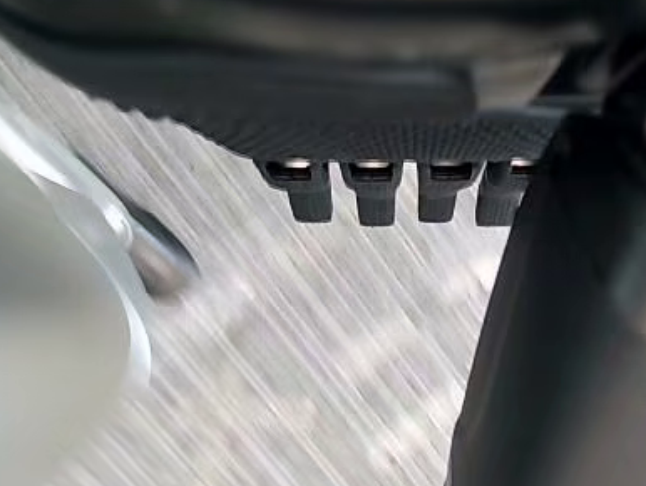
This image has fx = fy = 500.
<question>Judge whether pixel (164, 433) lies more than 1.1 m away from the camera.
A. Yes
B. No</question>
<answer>B.</answer>
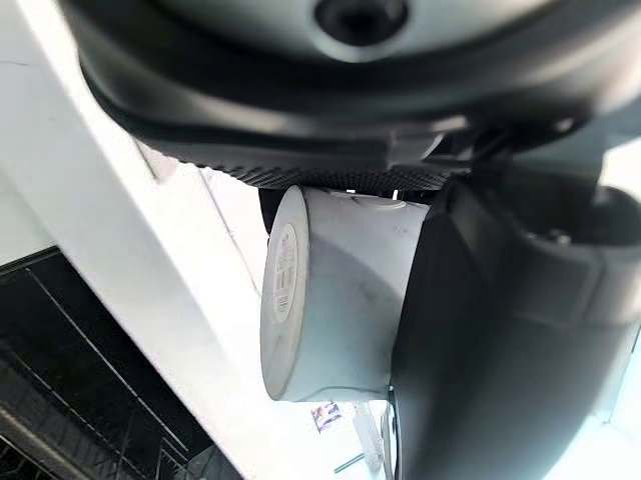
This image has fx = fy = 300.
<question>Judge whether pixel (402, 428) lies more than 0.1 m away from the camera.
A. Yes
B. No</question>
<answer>B.</answer>
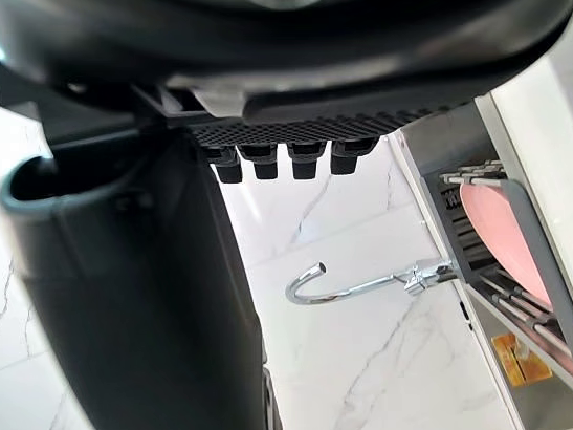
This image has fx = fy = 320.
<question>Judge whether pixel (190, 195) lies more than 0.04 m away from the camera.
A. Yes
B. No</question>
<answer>A.</answer>
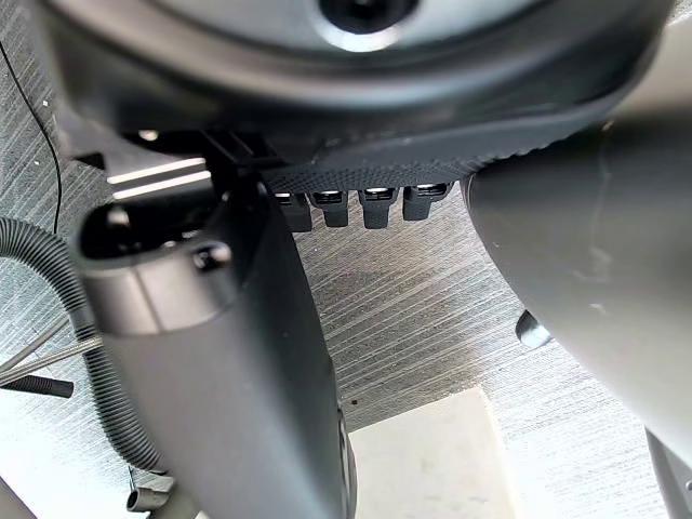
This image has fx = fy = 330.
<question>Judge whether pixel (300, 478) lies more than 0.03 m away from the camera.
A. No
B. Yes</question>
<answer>B.</answer>
